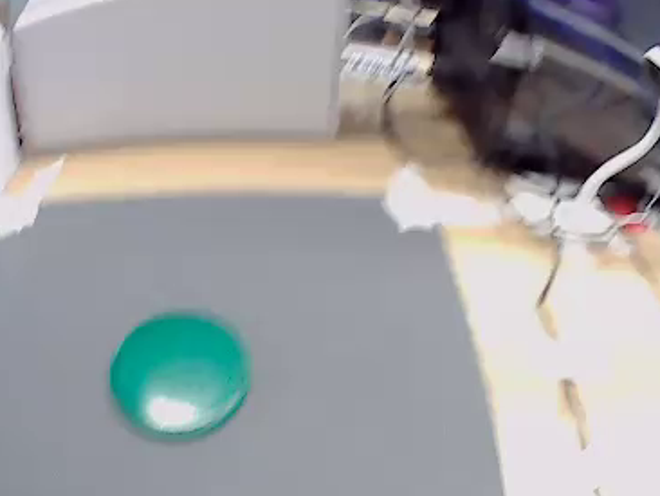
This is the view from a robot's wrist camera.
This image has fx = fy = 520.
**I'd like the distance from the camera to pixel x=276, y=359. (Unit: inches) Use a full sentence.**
The range from the camera to pixel x=276, y=359 is 11.5 in.

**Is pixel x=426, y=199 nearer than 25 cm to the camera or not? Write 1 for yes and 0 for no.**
0

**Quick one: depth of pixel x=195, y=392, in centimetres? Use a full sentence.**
The distance from the camera to pixel x=195, y=392 is 26.8 cm.

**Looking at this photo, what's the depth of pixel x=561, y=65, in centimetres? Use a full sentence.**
The estimated depth of pixel x=561, y=65 from the camera is 38.3 cm.

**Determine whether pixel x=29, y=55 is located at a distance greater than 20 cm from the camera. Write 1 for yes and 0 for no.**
1

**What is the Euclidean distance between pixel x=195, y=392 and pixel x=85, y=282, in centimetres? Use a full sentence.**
A straight line from pixel x=195, y=392 to pixel x=85, y=282 would be 12.2 cm long.

